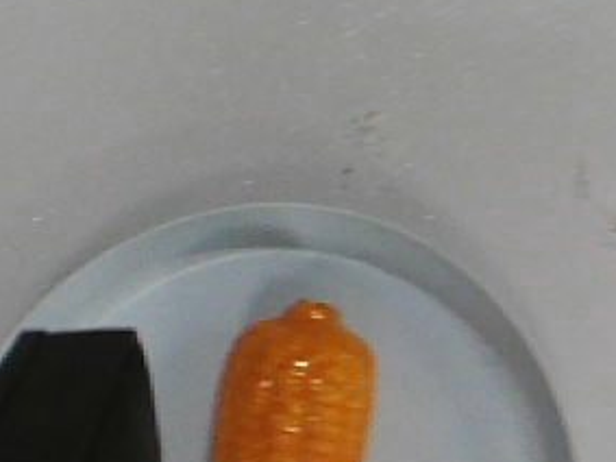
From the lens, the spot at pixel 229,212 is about 13.1 inches away.
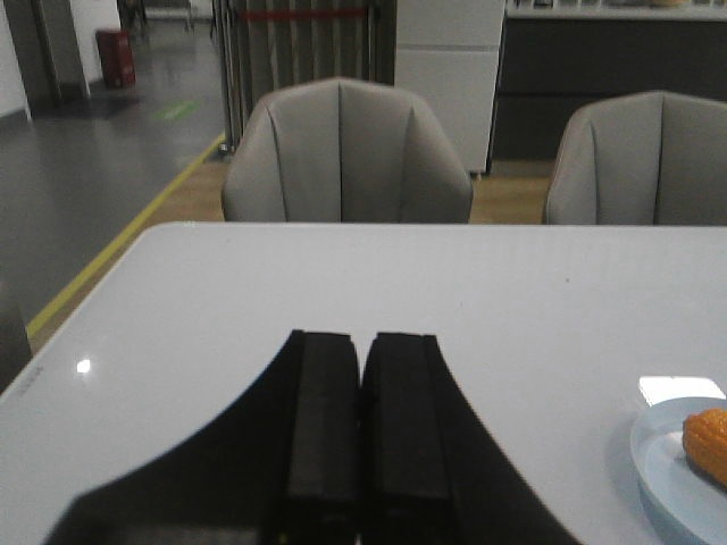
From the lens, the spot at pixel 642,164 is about 41.0 inches away.
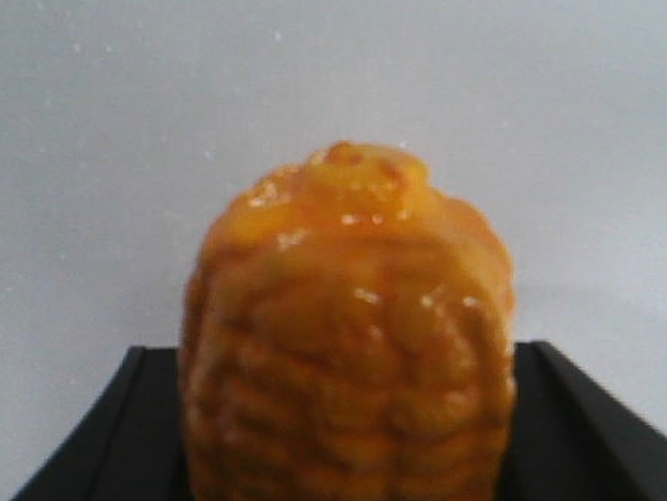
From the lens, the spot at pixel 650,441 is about 3.4 inches away.
